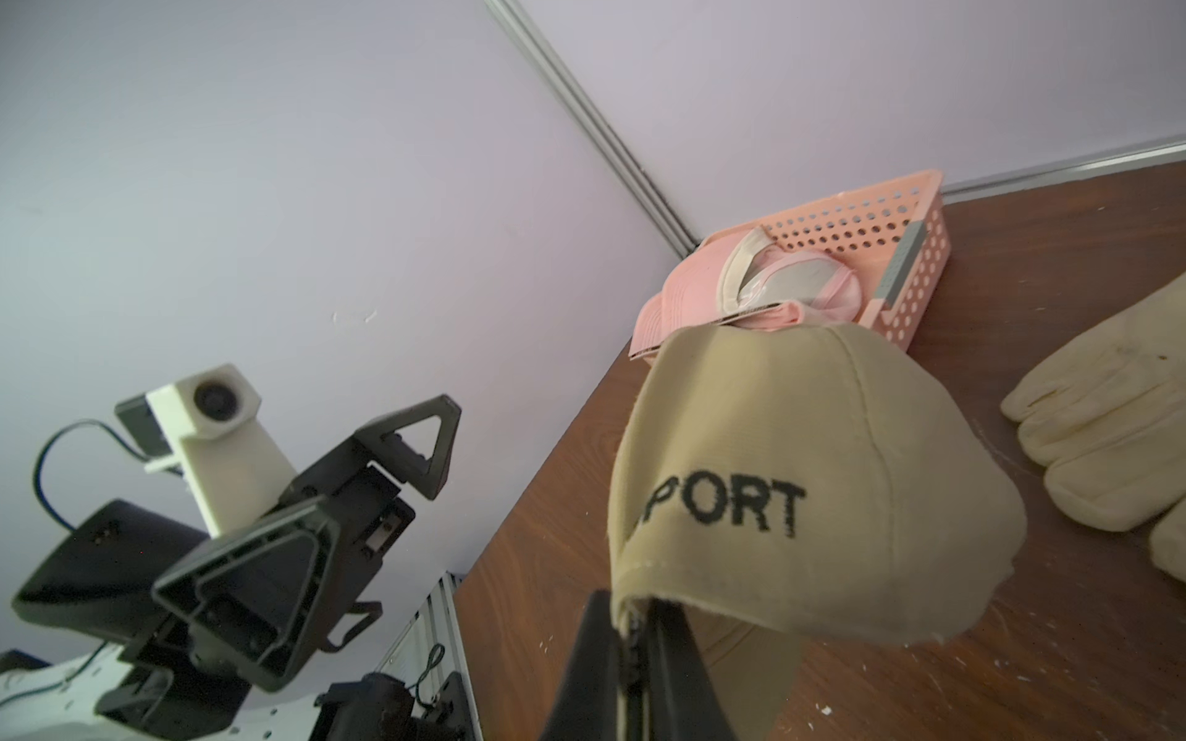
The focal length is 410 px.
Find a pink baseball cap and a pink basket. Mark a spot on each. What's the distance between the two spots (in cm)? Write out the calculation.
Pink baseball cap: pixel (755, 286), depth ≈ 47.4 cm
Pink basket: pixel (879, 227), depth ≈ 43.4 cm
Offset across the image ≈ 12.5 cm
Depth offset = 47.4 - 43.4 = 4.0 cm
Straight-line distance = √(offset across the image² + depth offset²) = √(12.5² + 4.0²) = 13.1 cm
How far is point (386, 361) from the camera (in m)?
0.619
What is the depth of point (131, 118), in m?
0.463
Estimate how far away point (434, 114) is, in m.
0.595
